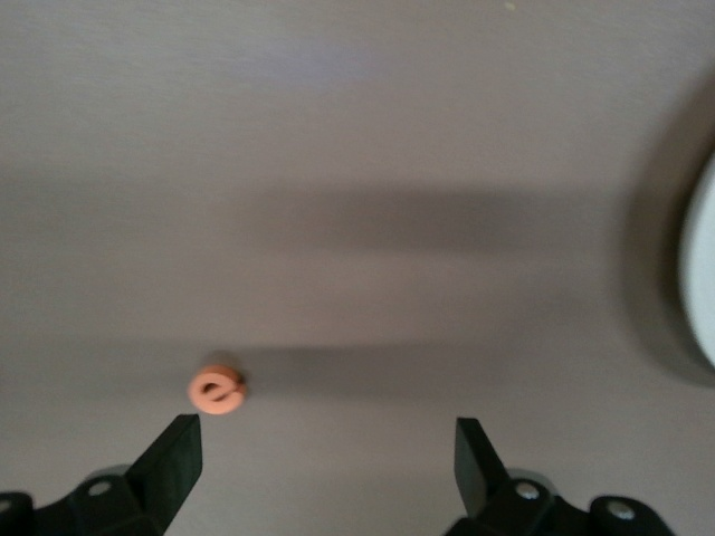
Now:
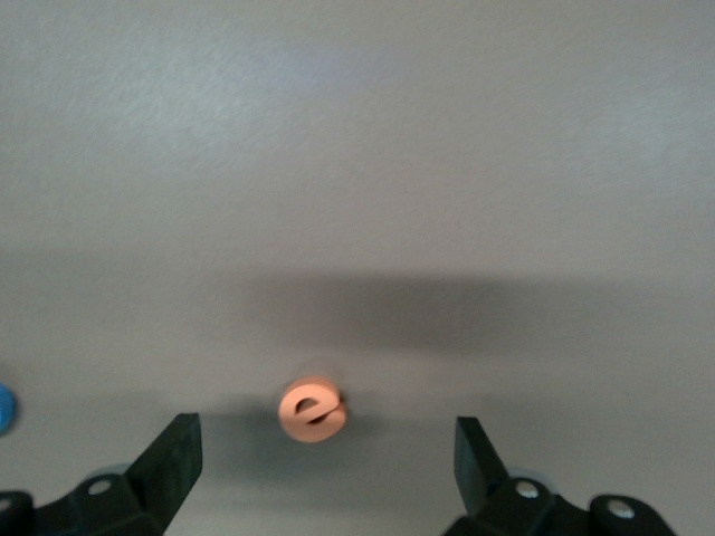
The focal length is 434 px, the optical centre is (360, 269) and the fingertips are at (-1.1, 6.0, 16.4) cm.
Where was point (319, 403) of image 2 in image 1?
[221, 386]
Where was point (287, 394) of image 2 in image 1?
[195, 378]
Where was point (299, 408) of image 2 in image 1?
[207, 389]
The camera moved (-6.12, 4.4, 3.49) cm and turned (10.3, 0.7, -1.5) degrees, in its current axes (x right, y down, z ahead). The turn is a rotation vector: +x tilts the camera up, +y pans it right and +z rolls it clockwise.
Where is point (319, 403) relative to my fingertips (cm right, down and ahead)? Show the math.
Match in image 1: (221, 386)
Lens distortion: small
Without the rotation = (221, 386) rotated by (-10.3, -0.7, 1.5) degrees = (201, 472)
Parallax in x = 201 − 319 = -118 px
Pixels from centre = 201 − 360 = -159 px
Depth = (focal length × move right − pixels from centre × move ahead) ÷ parallax = (434 × (-6.12) − (-159) × 3.49) ÷ (-118) = (-2656.08 − (-554.91)) ÷ (-118) = -2101.17 ÷ (-118) = 17.8 cm
Right of the camera = (x − centre x) × depth ÷ focal length = (319 − 360) × 17.8 ÷ 434 = -1.7 cm
Down from the camera = (y − centre y) × depth ÷ focal length = (403 − 269) × 17.8 ÷ 434 = 5.5 cm
Offset = (right, down, depth) − fingertips = (-1.7, 5.5, 17.8) − (-1.1, 6.0, 16.4) = (-0.6, -0.5, 1.4) cm
Would the fingertips close on that exact spot? maybe
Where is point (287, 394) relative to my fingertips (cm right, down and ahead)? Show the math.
Match in image 1: (195, 378)
Lens distortion: small
Without the rotation = (195, 378) rotated by (-10.3, -0.7, 1.5) degrees = (174, 462)
Parallax in x = 174 − 287 = -113 px
Pixels from centre = 174 − 360 = -186 px
Depth = (focal length × move right − pixels from centre × move ahead) ÷ parallax = (434 × (-6.12) − (-186) × 3.49) ÷ (-113) = (-2656.08 − (-649.14)) ÷ (-113) = -2006.94 ÷ (-113) = 17.8 cm
Right of the camera = (x − centre x) × depth ÷ focal length = (287 − 360) × 17.8 ÷ 434 = -3.0 cm
Down from the camera = (y − centre y) × depth ÷ focal length = (394 − 269) × 17.8 ÷ 434 = 5.1 cm
Offset = (right, down, depth) − fingertips = (-3.0, 5.1, 17.8) − (-1.1, 6.0, 16.4) = (-1.9, -0.9, 1.4) cm
Would the fingertips close on that exact spot? no
